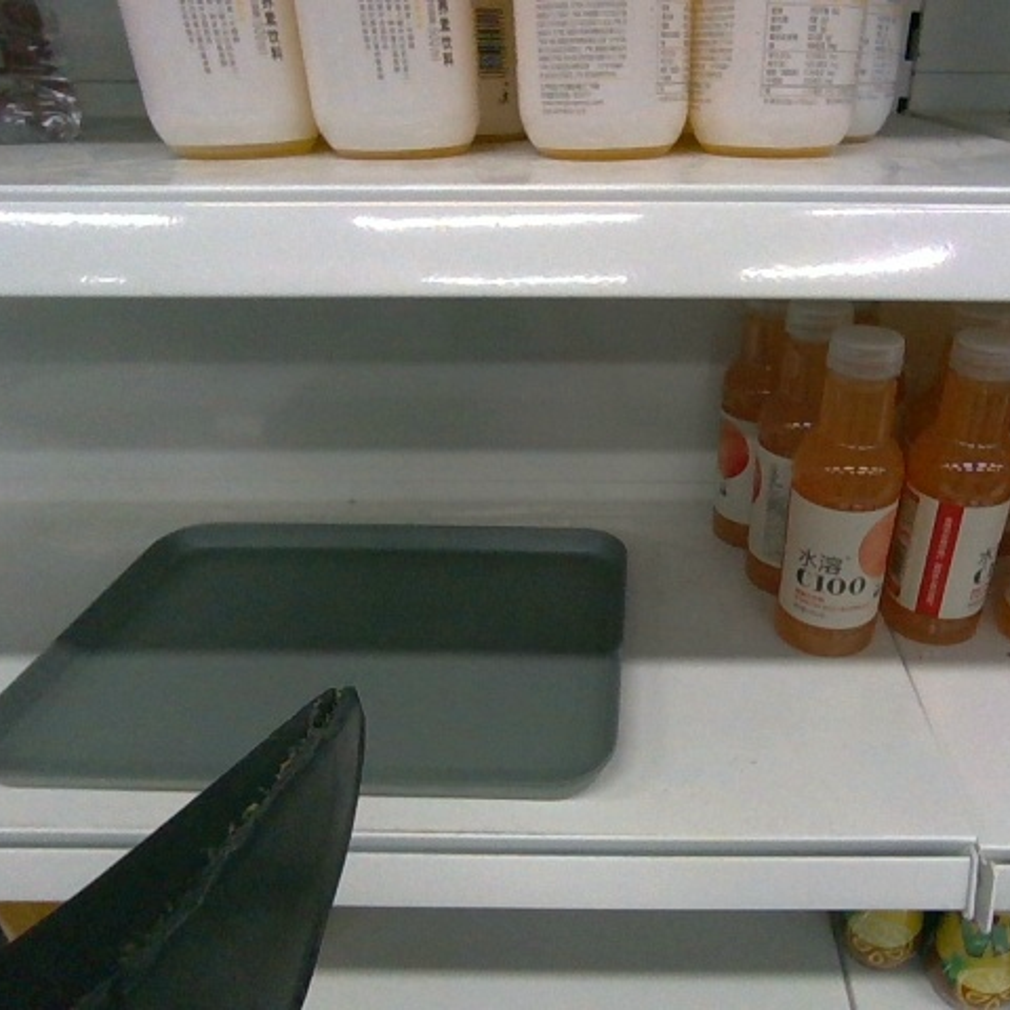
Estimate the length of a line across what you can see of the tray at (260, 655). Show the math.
Physical span: about 34.4 cm
Edges: (47, 651), (617, 664)
Span in the image = sqrt((617 - 47)^2 + (664 - 651)^2) = 570 px
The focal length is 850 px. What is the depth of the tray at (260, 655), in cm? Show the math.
Depth = focal length * physical span / span in the image = 850 * 34.4 / 570 = 51.3 cm
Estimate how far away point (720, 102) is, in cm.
31.5
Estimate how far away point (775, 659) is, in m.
0.520
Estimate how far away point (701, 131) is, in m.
0.326
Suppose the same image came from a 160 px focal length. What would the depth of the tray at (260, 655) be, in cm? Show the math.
Depth = focal length * physical span / span in the image = 160 * 34.4 / 570 = 9.7 cm
